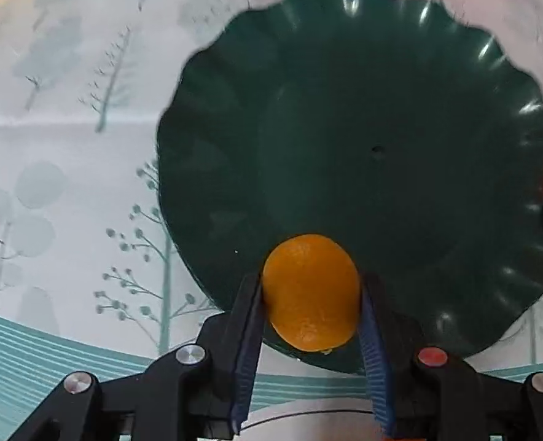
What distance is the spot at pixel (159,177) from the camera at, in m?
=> ~0.188m
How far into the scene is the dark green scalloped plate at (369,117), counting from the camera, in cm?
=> ~21.2cm
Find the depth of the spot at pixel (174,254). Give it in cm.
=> ~20.3cm
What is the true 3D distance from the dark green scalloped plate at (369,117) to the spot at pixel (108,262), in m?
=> ~0.175m
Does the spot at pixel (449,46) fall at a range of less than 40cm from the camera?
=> yep
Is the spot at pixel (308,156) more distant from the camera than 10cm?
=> yep
